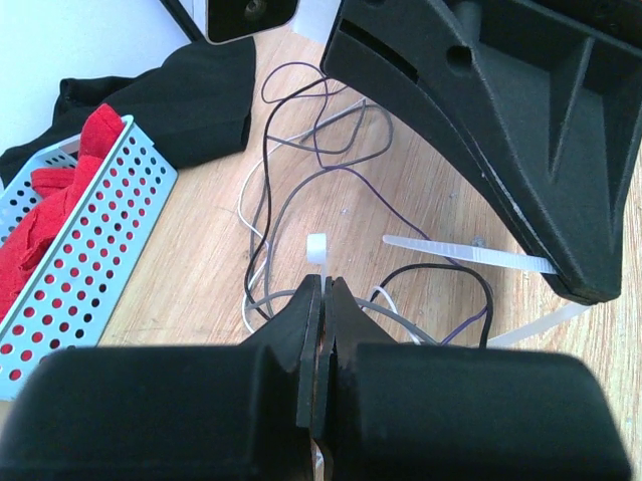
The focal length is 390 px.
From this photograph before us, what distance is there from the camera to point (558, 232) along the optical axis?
0.11 meters

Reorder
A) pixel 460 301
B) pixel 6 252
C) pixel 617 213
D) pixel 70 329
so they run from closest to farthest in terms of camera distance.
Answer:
pixel 617 213 < pixel 460 301 < pixel 70 329 < pixel 6 252

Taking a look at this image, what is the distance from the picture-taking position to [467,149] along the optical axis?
12.5cm

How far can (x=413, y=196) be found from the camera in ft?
0.94

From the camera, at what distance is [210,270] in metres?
0.35

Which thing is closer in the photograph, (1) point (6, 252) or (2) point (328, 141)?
(2) point (328, 141)

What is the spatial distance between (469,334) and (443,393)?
197mm

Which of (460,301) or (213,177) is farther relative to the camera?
(213,177)

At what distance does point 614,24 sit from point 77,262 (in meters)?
0.39

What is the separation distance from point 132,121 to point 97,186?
0.09 m

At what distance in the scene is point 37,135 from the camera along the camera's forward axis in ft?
1.80

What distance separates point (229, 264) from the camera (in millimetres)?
340

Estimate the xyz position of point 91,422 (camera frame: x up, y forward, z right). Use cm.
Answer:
(-1.4, 3.1, -1.8)

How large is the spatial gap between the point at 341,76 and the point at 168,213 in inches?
13.37

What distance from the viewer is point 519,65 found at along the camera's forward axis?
12.4 cm

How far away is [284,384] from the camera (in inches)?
1.73

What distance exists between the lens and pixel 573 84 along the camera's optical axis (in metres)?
0.12

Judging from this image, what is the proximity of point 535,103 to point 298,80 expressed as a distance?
0.38m

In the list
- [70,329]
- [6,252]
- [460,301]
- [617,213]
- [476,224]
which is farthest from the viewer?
[6,252]

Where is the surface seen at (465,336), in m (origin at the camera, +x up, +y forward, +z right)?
(-0.052, 0.213, 0.079)

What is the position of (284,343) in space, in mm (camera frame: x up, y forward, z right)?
(-22, 83, -8)

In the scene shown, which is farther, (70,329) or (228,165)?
(228,165)

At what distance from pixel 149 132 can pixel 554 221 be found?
454mm
